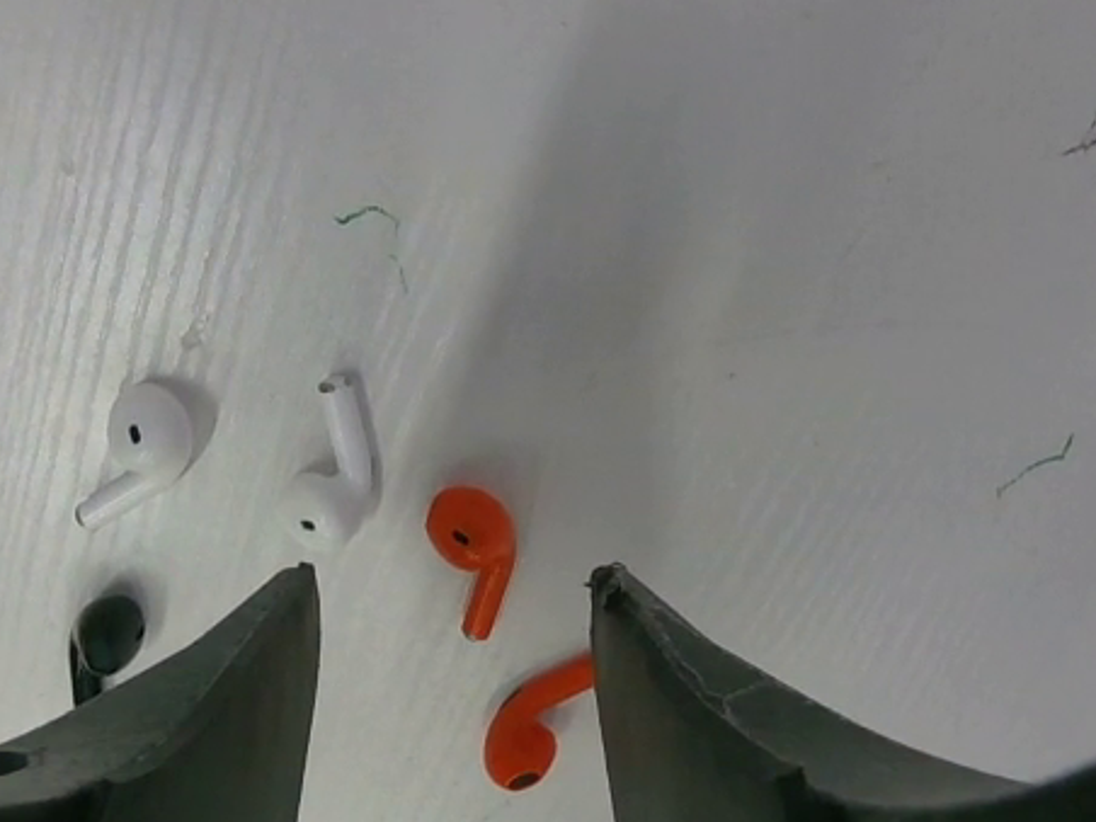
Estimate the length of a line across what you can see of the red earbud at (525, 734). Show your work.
Real span ≈ 2.8 cm
Edge pixels: (499, 786), (562, 663)
Span in pixels = √((562 − 499)² + (786 − 663)²) = 138 px
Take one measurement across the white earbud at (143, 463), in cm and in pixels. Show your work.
Real span ≈ 1.4 cm
Edge pixels: (109, 451), (180, 476)
Span in pixels = √((180 − 109)² + (476 − 451)²) = 75 px
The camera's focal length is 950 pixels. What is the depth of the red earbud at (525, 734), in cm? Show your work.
Distance = focal length × real span / span in pixels = 950 × 2.8 / 138 = 19.3 cm
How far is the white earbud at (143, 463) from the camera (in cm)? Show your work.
Distance = focal length × real span / span in pixels = 950 × 1.4 / 75 = 17.7 cm
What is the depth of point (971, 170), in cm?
16.3
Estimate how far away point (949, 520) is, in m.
0.18
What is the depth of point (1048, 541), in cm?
18.7
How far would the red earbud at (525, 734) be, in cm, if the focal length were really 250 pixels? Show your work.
Distance = focal length × real span / span in pixels = 250 × 2.8 / 138 = 5.1 cm
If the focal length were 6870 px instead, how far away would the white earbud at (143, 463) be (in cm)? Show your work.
Distance = focal length × real span / span in pixels = 6870 × 1.4 / 75 = 128.2 cm
